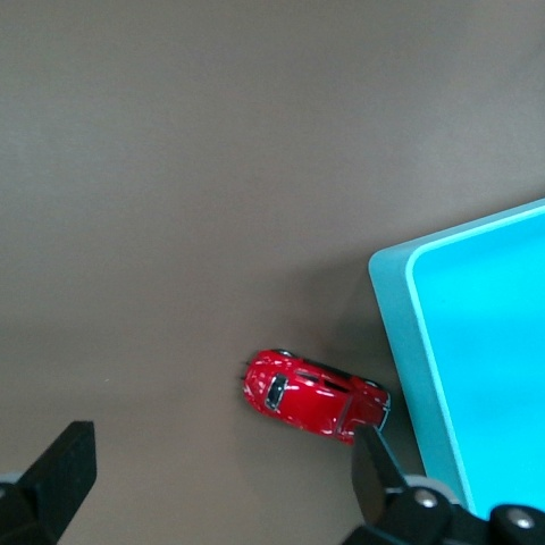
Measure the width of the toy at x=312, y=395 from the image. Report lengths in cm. 4.8 cm
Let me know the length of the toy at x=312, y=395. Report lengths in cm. 10.8 cm
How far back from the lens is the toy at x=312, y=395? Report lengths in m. 0.304 m
